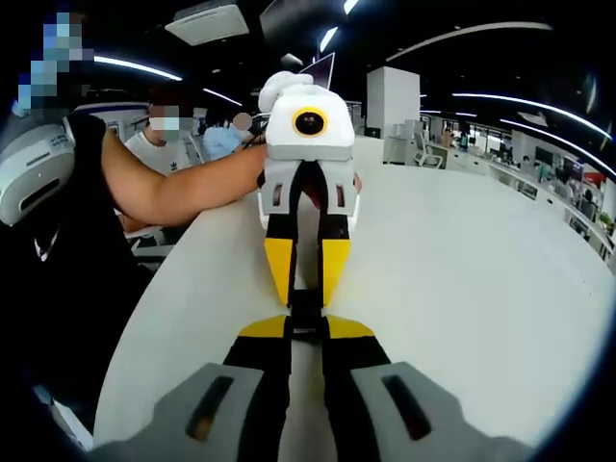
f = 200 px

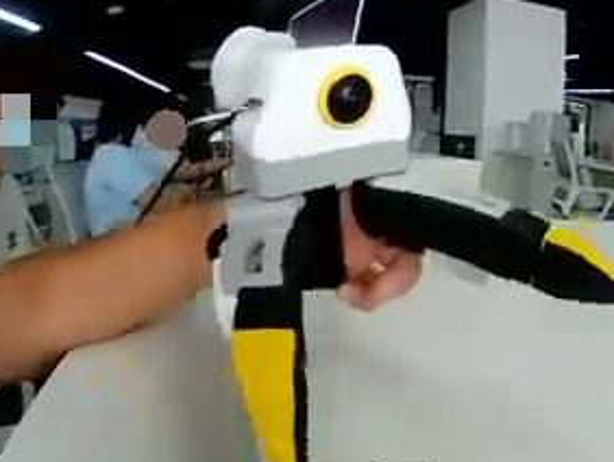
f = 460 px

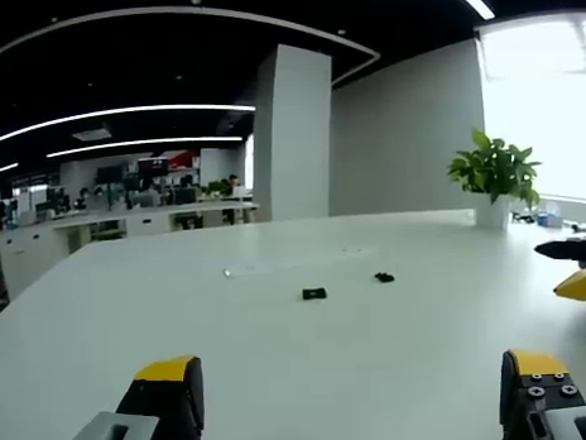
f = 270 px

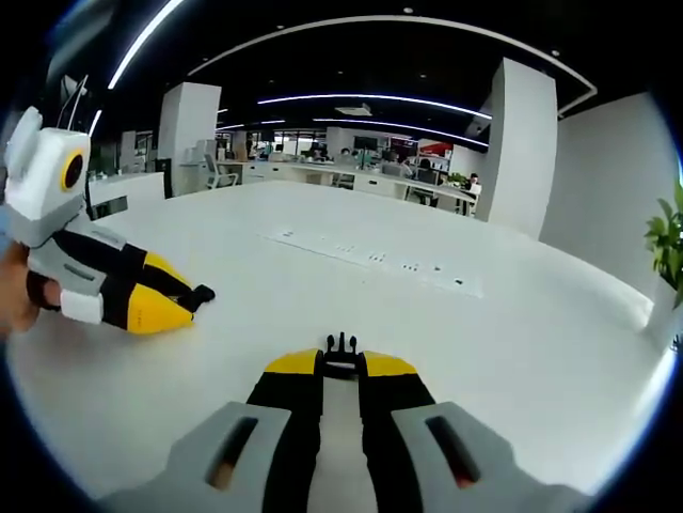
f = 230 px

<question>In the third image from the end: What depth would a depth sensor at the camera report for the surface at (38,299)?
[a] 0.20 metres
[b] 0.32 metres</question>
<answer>[b] 0.32 metres</answer>
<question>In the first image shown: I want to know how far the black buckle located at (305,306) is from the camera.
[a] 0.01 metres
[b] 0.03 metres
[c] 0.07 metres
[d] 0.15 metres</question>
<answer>[d] 0.15 metres</answer>
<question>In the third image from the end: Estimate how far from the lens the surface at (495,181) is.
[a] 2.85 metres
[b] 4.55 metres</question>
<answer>[b] 4.55 metres</answer>
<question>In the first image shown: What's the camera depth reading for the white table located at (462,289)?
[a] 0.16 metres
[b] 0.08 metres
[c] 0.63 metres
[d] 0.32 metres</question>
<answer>[a] 0.16 metres</answer>
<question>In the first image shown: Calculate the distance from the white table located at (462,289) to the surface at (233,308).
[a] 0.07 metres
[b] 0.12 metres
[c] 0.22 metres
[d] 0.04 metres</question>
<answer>[c] 0.22 metres</answer>
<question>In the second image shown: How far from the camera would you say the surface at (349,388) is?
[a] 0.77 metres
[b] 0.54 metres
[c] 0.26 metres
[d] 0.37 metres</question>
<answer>[c] 0.26 metres</answer>
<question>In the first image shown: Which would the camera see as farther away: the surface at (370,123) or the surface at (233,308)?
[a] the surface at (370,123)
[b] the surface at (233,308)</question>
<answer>[a] the surface at (370,123)</answer>
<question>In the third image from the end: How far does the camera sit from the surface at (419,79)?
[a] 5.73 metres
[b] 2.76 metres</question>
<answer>[a] 5.73 metres</answer>
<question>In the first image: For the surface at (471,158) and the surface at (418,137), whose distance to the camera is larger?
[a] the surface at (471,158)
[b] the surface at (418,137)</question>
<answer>[b] the surface at (418,137)</answer>
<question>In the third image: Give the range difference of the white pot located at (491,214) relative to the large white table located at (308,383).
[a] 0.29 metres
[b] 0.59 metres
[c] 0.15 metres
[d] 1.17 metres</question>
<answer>[b] 0.59 metres</answer>
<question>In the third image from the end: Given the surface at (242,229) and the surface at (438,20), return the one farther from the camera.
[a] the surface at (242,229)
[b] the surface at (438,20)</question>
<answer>[b] the surface at (438,20)</answer>
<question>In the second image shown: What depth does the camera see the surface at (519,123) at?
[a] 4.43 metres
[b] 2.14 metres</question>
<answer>[a] 4.43 metres</answer>
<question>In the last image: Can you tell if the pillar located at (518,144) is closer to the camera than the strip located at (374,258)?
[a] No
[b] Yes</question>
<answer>[a] No</answer>
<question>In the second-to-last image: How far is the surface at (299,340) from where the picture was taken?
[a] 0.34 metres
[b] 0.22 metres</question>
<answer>[b] 0.22 metres</answer>
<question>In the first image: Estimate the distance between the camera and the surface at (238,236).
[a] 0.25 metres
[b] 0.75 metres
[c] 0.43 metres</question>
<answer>[a] 0.25 metres</answer>
